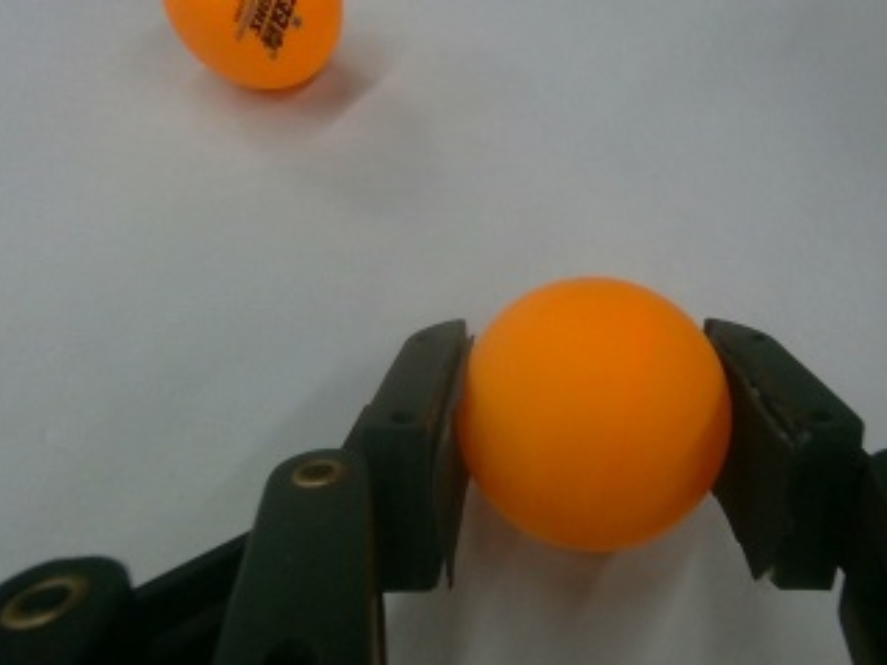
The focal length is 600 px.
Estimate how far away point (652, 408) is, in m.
0.066
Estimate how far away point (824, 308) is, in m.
0.144
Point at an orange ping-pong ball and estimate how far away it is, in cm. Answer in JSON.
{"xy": [594, 411], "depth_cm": 6.5}
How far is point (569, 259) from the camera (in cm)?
14.2
